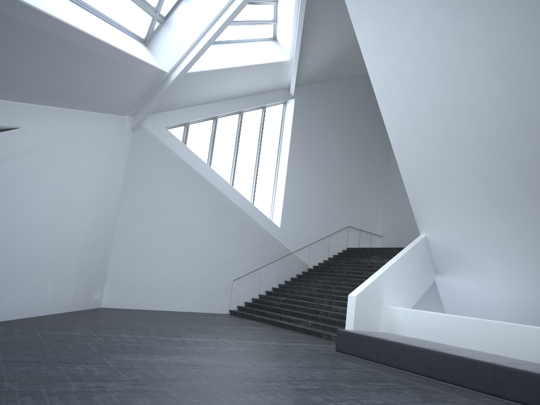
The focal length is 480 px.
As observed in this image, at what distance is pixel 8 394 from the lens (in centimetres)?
441

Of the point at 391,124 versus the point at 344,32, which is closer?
the point at 391,124

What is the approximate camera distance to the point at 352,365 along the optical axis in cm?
881

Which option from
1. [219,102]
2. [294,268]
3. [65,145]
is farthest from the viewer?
[294,268]

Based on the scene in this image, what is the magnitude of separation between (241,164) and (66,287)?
954 centimetres

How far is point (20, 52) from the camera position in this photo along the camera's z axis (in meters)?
7.72

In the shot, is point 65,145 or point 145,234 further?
point 145,234

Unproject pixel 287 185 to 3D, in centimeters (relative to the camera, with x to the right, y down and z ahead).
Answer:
(76, -76, 2075)

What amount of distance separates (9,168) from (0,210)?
79 cm

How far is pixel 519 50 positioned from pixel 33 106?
9.85 meters

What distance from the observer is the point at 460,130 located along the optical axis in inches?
486

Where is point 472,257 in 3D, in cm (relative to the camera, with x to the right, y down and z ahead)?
(680, 185, 1599)

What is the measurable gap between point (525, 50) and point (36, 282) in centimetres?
1114

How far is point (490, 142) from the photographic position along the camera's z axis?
38.8 ft

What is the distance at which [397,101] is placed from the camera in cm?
1347

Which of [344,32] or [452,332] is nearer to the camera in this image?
[452,332]

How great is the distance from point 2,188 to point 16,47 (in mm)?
2534

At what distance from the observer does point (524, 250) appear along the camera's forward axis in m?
13.7

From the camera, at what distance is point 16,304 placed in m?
9.43

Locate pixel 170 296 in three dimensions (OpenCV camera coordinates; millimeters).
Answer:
(-3374, 3191, 16126)

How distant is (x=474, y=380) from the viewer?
22.8 ft

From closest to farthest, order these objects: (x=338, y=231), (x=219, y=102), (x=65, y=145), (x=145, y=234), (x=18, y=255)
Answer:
(x=18, y=255)
(x=65, y=145)
(x=145, y=234)
(x=219, y=102)
(x=338, y=231)

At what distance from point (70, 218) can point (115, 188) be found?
2993 mm
